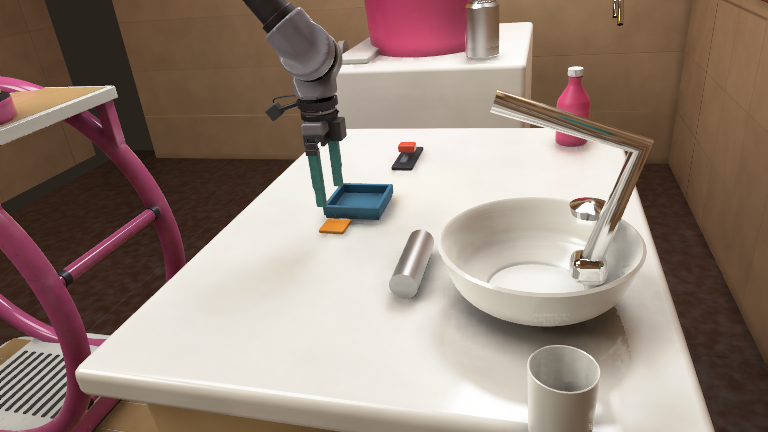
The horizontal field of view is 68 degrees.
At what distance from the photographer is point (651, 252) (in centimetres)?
90.5

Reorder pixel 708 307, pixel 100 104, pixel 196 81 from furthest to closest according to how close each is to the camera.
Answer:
pixel 196 81 > pixel 708 307 > pixel 100 104

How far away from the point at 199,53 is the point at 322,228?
2821 mm

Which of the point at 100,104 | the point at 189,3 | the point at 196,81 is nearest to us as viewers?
the point at 100,104

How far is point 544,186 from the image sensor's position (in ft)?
3.821

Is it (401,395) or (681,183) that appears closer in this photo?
(401,395)

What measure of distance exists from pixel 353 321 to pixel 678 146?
2616 millimetres

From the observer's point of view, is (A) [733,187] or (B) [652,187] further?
(B) [652,187]

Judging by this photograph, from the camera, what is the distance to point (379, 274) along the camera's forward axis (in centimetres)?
91.6

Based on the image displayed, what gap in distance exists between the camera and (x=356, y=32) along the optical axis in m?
3.179

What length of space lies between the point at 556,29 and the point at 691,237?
1.248 m

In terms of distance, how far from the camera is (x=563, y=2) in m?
2.845

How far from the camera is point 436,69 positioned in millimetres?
1832

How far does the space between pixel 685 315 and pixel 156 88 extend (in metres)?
3.276

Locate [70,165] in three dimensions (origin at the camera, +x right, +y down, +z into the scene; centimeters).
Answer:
(-216.5, -34.9, 389.9)

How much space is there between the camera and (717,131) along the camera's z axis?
223.7 cm

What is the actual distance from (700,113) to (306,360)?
2.387 m

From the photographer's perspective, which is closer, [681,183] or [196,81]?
[681,183]

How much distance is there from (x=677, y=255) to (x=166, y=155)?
3191 millimetres

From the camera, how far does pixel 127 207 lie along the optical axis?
318.4 cm

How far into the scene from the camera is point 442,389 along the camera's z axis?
2.213ft

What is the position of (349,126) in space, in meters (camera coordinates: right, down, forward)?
(-0.122, -0.317, 1.999)

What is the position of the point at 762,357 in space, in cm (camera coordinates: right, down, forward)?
(114.7, 42.9, 171.2)
